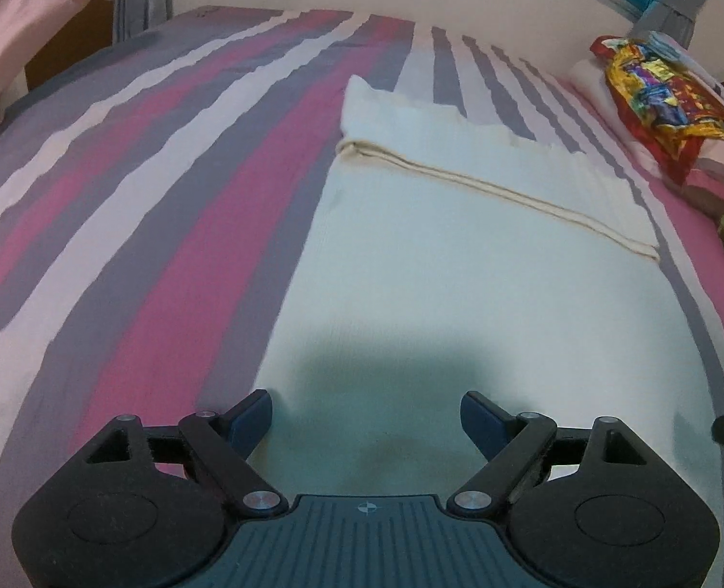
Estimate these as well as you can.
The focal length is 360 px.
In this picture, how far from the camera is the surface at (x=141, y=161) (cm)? The surface at (x=141, y=161) sits about 26.7 centimetres away.
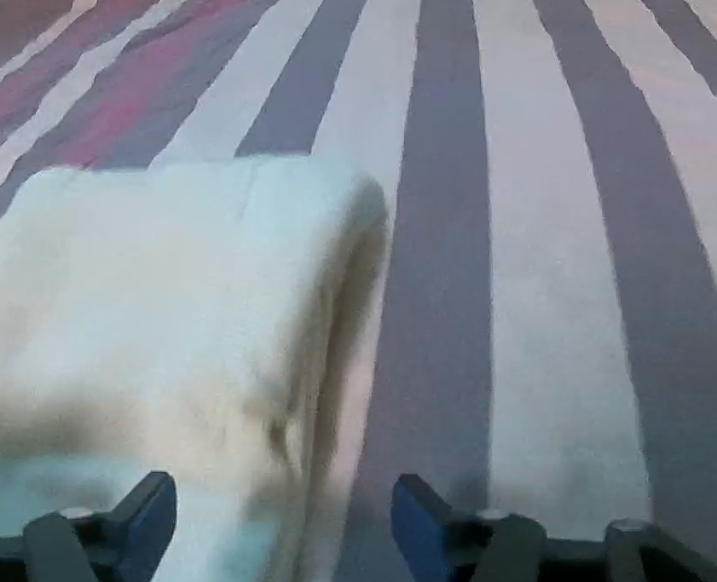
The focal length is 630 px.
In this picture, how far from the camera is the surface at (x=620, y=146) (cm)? The surface at (x=620, y=146) sits about 32.1 centimetres away.
